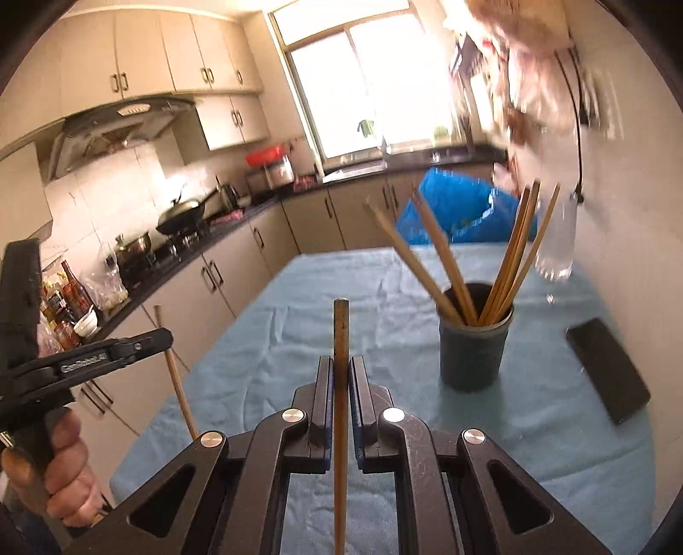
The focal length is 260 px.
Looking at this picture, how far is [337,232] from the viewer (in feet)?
5.496

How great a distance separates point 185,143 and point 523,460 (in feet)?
6.893

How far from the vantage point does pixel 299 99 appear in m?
1.704

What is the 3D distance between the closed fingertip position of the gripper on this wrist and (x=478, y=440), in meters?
0.080

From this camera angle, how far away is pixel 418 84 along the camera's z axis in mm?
1394

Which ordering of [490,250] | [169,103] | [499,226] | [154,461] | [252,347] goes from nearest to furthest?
[154,461]
[252,347]
[490,250]
[499,226]
[169,103]

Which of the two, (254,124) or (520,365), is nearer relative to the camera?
(520,365)

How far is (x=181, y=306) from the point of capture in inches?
39.31

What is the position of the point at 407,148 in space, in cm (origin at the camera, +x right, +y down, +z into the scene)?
(53.7, -111.9, 171.5)

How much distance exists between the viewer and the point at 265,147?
1986 millimetres

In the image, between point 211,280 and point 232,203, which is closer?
point 211,280

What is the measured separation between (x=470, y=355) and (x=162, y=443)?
0.428 m

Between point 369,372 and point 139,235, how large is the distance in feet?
5.239

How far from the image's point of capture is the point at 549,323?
284mm

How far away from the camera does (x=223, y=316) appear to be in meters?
1.226

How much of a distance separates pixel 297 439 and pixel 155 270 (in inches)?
49.93

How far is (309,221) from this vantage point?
1.693 m

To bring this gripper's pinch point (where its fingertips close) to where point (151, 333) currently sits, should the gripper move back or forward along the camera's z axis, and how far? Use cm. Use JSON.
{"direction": "forward", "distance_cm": 4.1}

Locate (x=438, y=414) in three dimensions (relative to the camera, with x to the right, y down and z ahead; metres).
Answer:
(0.110, 0.128, 0.248)

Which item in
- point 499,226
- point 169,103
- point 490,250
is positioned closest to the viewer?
point 490,250

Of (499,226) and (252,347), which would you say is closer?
(252,347)

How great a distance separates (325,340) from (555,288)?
1.330 ft

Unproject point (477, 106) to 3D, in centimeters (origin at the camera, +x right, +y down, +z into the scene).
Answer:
(89.3, -120.1, 115.7)

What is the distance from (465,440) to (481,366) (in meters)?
0.203

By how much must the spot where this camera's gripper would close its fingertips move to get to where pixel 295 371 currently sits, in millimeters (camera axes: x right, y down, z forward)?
(-60, 72, 234)

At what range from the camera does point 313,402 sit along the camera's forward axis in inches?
3.42

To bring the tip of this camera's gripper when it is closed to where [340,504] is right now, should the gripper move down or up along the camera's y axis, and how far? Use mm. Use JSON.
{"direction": "down", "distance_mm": 68}
